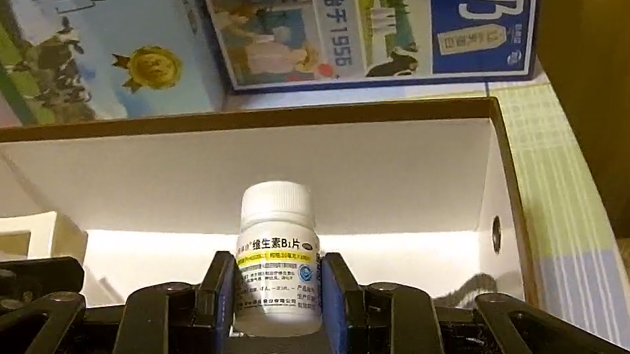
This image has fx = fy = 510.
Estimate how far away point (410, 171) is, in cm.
28.5
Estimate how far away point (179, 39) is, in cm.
39.6
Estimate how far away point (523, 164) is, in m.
0.351
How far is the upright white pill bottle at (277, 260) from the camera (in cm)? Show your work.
Real span ≈ 4.5 cm
Endpoints: (276, 180), (278, 336)
Span in the image = √((278 − 276)² + (336 − 180)²) = 156 px
Distance = focal length × real span / span in the image = 510 × 4.5 / 156 = 14.7 cm
